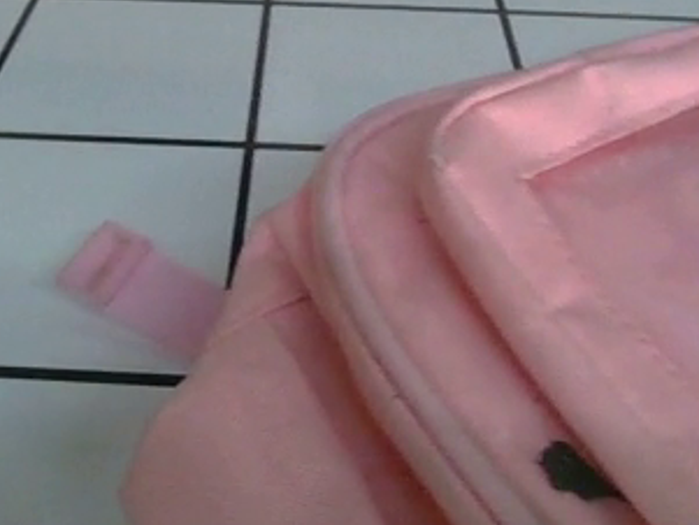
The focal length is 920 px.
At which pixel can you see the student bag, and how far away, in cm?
(646, 272), 17.1 cm

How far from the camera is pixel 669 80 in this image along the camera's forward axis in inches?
7.89

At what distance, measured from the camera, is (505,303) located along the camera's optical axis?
15.9 cm

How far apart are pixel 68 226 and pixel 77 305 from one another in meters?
0.033

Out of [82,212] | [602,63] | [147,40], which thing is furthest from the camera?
[147,40]

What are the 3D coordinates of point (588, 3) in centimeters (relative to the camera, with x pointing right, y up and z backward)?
(10.3, 11.2, -39.5)

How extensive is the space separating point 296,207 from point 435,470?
7.1 centimetres

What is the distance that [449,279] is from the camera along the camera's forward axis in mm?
168

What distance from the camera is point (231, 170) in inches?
11.79

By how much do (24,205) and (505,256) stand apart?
0.573 ft

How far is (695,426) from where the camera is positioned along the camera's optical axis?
5.82 inches

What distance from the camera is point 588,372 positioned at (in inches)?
5.98

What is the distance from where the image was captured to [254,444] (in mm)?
164

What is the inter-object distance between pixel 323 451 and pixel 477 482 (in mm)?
29

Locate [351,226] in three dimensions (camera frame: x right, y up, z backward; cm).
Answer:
(0.0, 0.7, -18.0)

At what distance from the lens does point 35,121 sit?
0.312 metres

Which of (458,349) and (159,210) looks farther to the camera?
(159,210)

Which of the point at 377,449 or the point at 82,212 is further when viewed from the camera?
the point at 82,212
